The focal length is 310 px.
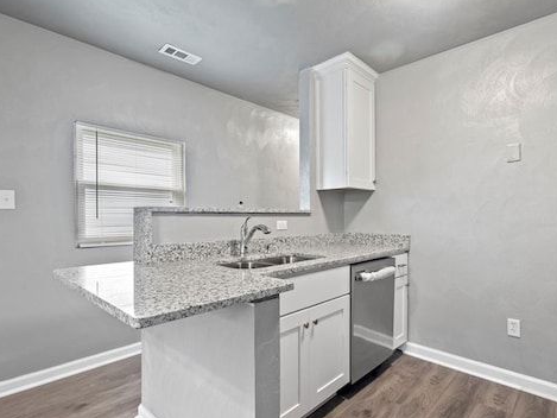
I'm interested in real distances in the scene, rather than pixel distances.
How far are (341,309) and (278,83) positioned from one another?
2170 mm

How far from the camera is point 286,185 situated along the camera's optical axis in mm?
3900

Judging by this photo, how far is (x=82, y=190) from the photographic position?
7.40ft

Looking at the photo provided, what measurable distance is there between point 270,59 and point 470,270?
7.19 ft

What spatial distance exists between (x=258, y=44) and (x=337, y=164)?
1.06 metres

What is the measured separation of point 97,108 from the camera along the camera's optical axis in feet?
7.69

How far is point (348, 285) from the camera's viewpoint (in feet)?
6.10

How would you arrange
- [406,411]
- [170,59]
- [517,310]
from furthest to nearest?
[170,59] > [517,310] > [406,411]

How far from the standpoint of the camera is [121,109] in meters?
2.47

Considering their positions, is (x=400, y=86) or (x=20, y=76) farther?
(x=400, y=86)

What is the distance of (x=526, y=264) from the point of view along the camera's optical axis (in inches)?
79.2

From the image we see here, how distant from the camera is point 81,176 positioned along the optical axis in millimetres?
2254

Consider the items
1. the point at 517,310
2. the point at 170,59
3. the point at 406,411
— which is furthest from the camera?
the point at 170,59

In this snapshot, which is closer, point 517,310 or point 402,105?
point 517,310

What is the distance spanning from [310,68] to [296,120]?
4.72ft

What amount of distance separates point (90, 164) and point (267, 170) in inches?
72.8

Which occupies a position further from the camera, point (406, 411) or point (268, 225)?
point (268, 225)

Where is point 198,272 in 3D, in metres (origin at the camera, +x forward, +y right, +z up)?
(1.36, -0.35, -0.28)

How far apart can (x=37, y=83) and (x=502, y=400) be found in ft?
11.6

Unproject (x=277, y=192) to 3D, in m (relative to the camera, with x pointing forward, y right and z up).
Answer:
(3.79, -0.01, 0.19)

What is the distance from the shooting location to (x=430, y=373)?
7.09 ft

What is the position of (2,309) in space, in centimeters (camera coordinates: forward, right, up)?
(191, -170, -62)

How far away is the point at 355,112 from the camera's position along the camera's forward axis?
2563mm
